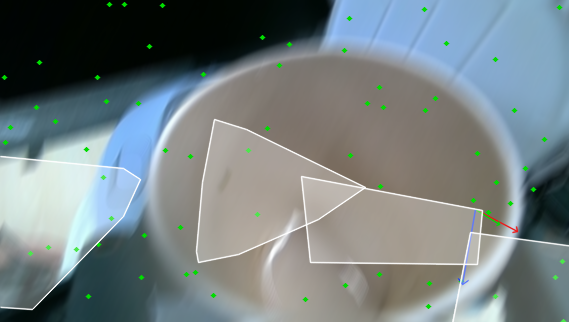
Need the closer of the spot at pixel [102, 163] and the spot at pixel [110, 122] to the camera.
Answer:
Pretty sure it's the spot at pixel [102, 163].
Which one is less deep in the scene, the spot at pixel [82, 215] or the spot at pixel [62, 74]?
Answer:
The spot at pixel [82, 215].
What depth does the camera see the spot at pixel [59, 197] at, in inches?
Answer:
Looks like 17.4 inches.
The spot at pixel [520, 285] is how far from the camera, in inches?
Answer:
I'd say 2.5 inches.
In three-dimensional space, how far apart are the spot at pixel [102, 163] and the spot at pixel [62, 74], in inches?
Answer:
The distance is about 55.7 inches.
